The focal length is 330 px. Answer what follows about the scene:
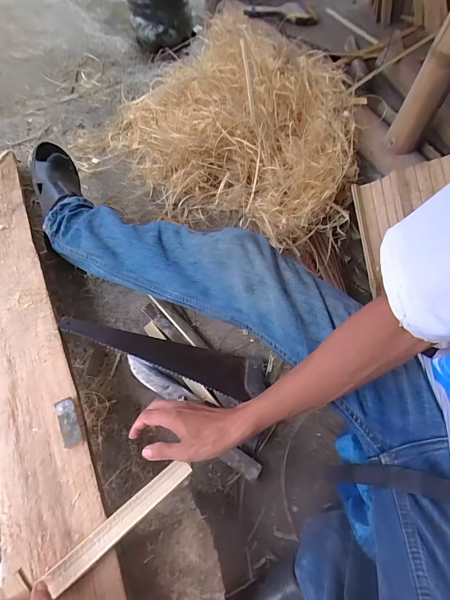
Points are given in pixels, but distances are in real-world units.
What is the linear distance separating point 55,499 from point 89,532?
0.068 m

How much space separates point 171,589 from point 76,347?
455 mm

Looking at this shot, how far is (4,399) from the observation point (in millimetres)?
515

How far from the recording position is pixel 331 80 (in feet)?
2.415

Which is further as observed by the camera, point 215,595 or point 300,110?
point 300,110

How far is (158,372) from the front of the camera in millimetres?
659

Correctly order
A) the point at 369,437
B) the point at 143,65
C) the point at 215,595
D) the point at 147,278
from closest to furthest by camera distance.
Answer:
the point at 369,437
the point at 215,595
the point at 147,278
the point at 143,65

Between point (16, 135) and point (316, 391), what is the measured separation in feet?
3.536

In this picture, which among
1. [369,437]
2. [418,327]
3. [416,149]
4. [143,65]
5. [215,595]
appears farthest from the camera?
[143,65]

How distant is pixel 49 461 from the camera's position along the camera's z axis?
0.475m

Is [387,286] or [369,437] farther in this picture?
[369,437]

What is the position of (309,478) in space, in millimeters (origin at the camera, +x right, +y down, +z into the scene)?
(156, 327, 601)

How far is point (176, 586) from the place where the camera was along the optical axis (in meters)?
0.447

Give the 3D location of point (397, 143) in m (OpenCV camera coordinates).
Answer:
(0.370, -0.336, 0.718)

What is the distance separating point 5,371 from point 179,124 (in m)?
0.650

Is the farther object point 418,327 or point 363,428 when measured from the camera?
point 363,428

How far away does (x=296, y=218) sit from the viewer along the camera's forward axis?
726mm

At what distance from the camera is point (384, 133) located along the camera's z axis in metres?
0.761

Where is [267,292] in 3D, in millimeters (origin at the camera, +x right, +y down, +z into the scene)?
(63, -12, 492)

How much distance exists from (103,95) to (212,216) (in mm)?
613

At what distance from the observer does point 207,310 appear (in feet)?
1.837

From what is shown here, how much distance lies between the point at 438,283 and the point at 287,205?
1.646 feet

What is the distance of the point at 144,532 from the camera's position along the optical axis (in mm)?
473
